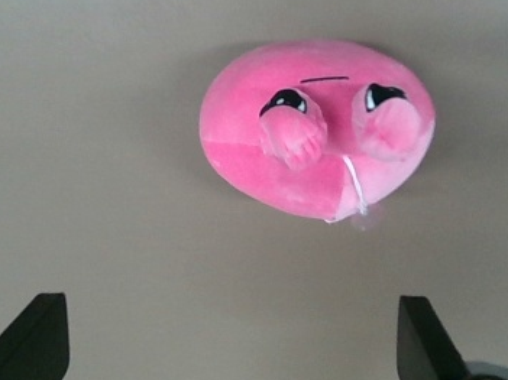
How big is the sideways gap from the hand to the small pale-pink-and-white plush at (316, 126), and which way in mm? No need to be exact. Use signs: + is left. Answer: -40
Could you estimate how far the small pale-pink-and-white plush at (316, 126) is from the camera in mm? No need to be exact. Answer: 354
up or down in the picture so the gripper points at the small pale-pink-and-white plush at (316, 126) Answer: up
